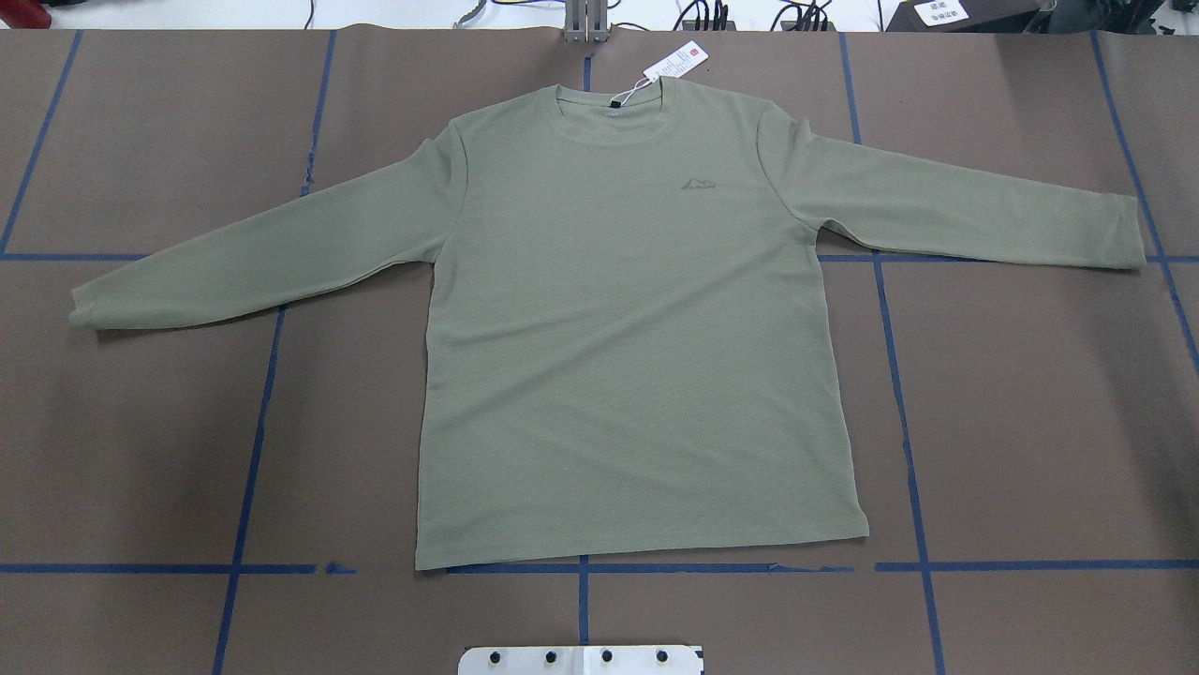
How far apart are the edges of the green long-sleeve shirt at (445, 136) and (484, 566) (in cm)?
59.8
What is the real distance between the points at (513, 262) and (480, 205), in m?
0.102
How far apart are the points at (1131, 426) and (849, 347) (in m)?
0.359
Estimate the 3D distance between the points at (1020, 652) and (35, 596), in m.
1.106
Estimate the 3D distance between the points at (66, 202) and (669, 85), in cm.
87.6
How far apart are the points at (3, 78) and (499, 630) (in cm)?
109.2
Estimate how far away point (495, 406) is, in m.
0.821
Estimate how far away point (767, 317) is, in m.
0.860
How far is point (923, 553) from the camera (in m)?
0.765
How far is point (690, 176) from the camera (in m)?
0.942
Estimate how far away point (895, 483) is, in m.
0.794
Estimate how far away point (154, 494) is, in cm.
78.3
